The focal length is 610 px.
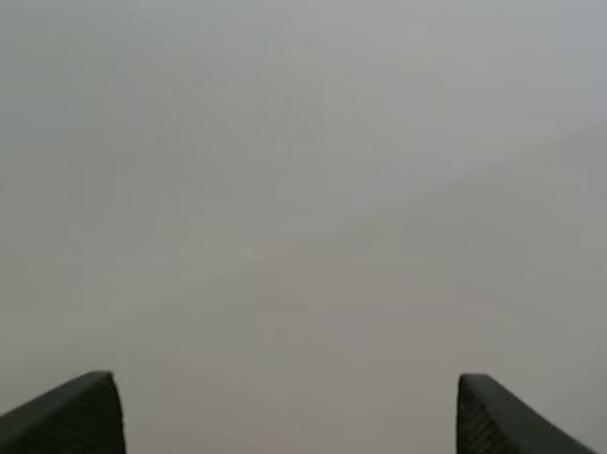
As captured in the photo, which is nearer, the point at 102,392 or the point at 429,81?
the point at 102,392

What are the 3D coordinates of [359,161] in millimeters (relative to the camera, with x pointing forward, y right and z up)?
(397, 37, 43)

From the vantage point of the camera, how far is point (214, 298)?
0.449m

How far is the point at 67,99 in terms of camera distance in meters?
0.386

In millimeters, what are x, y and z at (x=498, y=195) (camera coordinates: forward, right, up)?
(404, 133, 21)

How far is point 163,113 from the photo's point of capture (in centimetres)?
38.8

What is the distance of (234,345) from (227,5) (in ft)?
0.803

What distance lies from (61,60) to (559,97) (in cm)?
30.7

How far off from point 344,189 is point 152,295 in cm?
16.1

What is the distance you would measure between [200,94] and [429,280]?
0.203 metres

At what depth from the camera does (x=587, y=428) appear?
49.2cm

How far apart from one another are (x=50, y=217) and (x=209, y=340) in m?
0.142

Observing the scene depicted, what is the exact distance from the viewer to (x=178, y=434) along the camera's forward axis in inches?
20.08

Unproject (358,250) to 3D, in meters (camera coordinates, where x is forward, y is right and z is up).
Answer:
(0.426, 0.039, -0.016)

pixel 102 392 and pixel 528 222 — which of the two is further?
pixel 528 222

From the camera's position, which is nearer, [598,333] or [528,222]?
[528,222]

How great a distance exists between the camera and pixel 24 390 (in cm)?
49.7

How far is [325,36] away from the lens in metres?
0.363

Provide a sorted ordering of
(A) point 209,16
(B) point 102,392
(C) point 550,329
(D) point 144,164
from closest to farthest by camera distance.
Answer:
(B) point 102,392 < (A) point 209,16 < (D) point 144,164 < (C) point 550,329

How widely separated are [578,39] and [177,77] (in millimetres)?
246

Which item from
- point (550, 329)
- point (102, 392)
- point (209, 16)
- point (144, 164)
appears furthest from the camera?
point (550, 329)

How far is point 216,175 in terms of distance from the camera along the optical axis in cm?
40.6

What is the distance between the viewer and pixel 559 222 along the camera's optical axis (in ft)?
1.349
